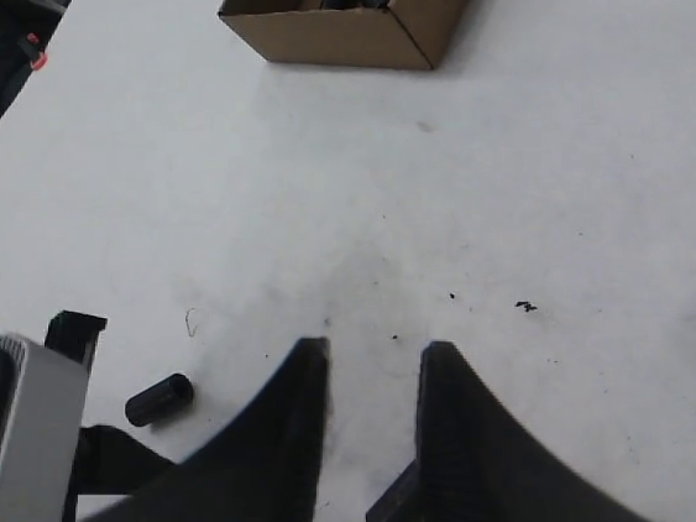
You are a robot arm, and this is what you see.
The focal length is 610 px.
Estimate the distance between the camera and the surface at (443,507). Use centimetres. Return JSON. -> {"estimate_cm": 9.5}
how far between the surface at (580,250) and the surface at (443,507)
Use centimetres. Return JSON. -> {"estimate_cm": 18.1}
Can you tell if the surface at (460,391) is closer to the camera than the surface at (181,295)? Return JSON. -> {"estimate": true}
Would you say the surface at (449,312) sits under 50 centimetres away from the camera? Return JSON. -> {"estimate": true}
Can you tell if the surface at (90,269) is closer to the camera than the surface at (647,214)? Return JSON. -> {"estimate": false}
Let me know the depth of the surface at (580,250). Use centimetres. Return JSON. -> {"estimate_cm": 25.0}
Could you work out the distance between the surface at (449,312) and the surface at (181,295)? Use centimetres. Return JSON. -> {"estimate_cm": 18.9}
